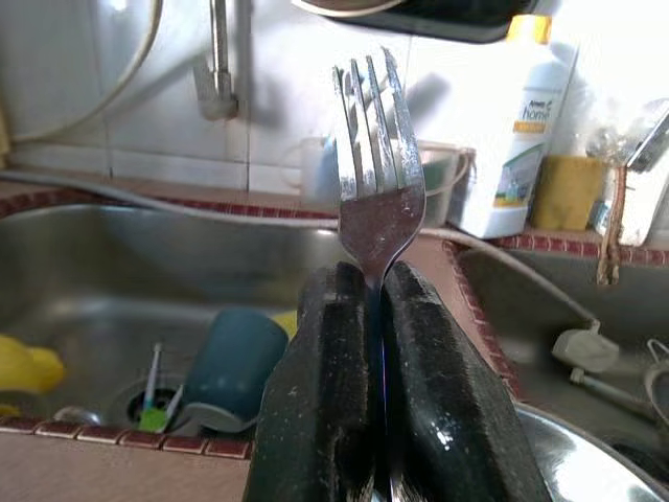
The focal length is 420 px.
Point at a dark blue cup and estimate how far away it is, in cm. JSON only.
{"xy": [226, 361], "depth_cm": 38.3}
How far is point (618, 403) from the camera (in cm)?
48.1
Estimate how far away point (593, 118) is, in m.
0.51
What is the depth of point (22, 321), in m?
0.47
